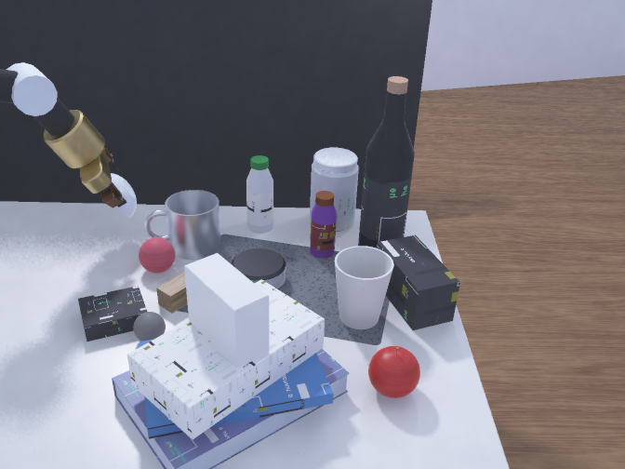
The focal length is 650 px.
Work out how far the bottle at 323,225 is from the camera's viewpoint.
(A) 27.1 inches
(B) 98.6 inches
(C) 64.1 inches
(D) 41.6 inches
(D) 41.6 inches
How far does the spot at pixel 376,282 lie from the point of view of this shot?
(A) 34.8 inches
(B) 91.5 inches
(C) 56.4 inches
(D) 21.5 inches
(A) 34.8 inches
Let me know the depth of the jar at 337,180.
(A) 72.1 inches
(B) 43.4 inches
(B) 43.4 inches
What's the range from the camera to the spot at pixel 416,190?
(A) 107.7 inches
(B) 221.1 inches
(A) 107.7 inches
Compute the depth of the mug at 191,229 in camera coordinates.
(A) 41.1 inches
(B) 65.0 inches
(A) 41.1 inches
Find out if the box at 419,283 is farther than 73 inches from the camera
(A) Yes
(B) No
(B) No
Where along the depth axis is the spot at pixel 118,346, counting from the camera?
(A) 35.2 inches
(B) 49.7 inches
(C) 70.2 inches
(A) 35.2 inches
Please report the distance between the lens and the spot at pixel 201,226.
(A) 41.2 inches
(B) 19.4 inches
(A) 41.2 inches
